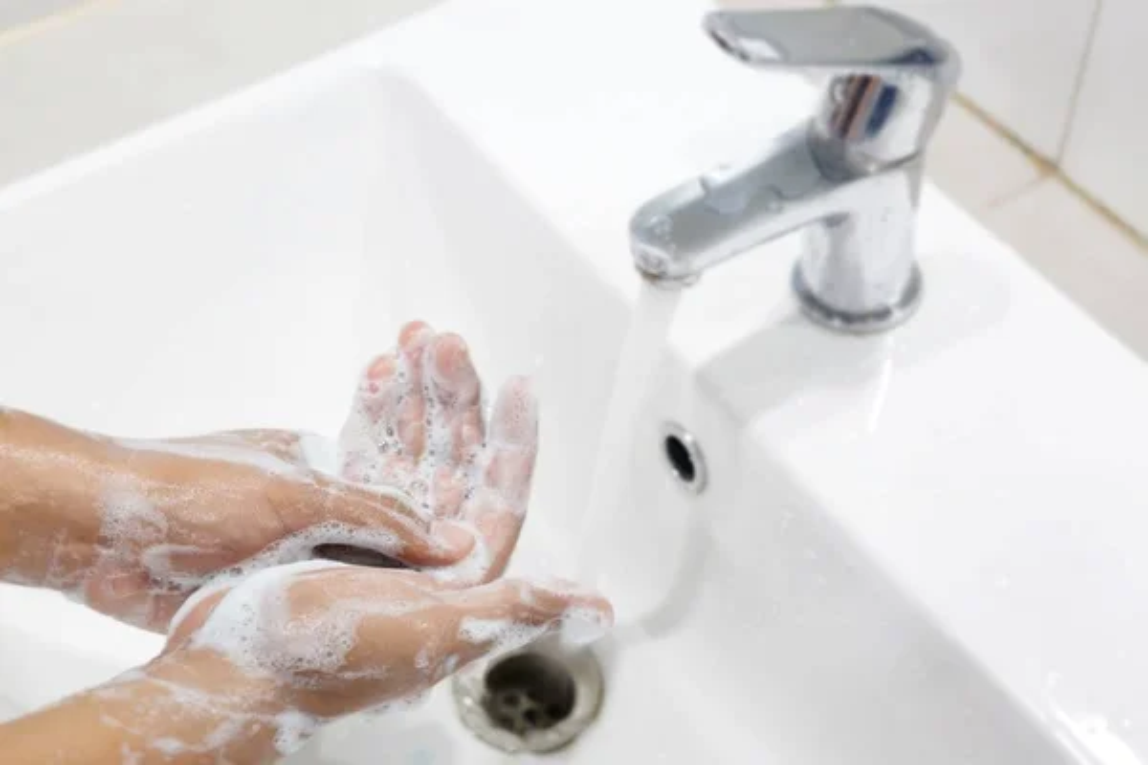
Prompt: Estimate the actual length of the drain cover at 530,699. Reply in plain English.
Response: Approximately 66 millimeters.

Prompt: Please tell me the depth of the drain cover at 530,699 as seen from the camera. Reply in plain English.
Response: 851 millimeters from the camera.

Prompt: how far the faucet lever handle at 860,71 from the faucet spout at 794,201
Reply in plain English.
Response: Around 59 millimeters, point to point.

